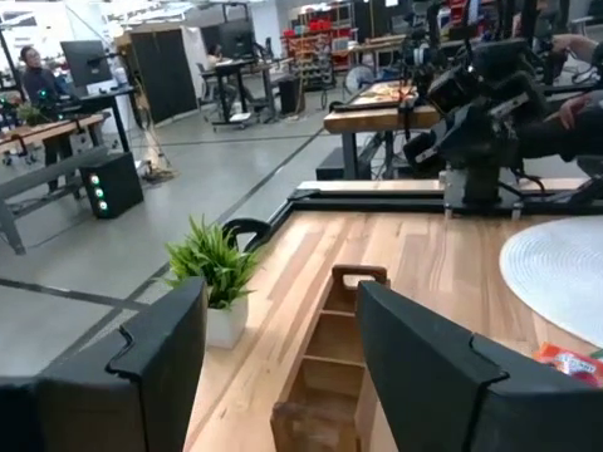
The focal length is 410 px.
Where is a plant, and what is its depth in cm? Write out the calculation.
Pixel: (204, 256)
Edge pixels: (173, 243), (246, 283)
Size in pixels = √((246 − 173)² + (283 − 243)²) = 83 px
True size ≈ 10.0 cm
Depth = focal length × true size ÷ size in pixels = 410 × 10.0 ÷ 83 = 49.4 cm
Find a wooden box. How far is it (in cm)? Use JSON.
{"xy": [307, 427], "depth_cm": 34.3}
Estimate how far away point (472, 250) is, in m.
0.63
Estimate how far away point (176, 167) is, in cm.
506.1
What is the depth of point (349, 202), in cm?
86.6
